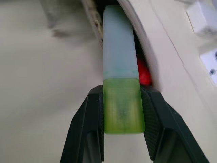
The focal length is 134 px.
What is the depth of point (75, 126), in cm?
6.1
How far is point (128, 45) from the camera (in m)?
0.097
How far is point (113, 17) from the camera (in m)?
0.102
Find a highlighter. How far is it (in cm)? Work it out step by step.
Pixel: (120, 78)
Endpoints: (103, 70), (137, 69)
Span in the image = √((137 − 103)² + (70 − 69)²) = 34 px
Actual span ≈ 2.4 cm
Distance = focal length × actual span ÷ span in the image = 134 × 2.4 ÷ 34 = 9.5 cm
